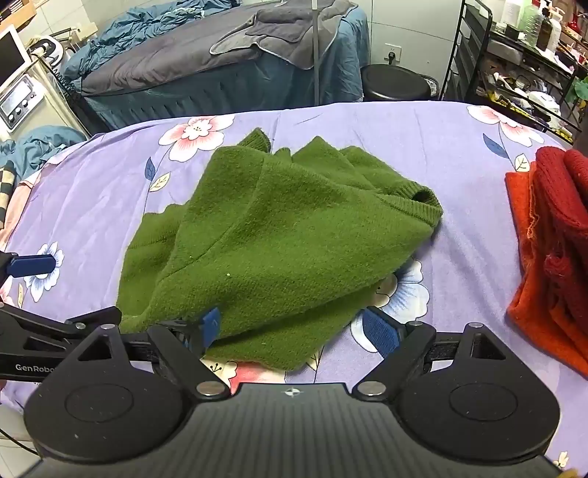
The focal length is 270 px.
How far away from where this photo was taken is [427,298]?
0.866 feet

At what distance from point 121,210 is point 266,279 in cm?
37.8

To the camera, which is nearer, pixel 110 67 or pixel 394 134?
pixel 394 134

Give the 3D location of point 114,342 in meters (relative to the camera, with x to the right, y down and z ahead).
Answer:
(-0.055, 0.031, 0.066)

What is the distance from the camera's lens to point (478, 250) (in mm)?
271

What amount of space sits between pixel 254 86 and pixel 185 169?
0.551 meters

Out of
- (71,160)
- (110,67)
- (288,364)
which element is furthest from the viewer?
(110,67)

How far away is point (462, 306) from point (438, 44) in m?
1.309

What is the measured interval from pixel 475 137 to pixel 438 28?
3.407 feet

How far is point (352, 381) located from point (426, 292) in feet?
0.395

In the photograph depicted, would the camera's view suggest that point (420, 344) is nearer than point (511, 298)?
Yes

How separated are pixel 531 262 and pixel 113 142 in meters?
0.794

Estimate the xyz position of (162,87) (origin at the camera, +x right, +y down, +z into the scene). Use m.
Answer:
(-0.485, -0.551, 0.805)

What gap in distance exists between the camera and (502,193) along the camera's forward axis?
29.3 centimetres

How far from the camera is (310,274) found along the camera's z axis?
0.236 meters

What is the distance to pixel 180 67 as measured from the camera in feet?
2.424

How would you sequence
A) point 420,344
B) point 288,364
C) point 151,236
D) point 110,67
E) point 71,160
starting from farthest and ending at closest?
1. point 110,67
2. point 71,160
3. point 151,236
4. point 288,364
5. point 420,344

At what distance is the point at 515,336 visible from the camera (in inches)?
8.56

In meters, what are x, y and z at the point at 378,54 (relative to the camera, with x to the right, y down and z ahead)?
(0.409, -0.918, 1.109)

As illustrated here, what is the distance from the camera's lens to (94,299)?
366 millimetres

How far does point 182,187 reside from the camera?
16.09 inches

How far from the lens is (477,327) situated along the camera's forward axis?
78mm

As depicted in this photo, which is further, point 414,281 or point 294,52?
point 294,52
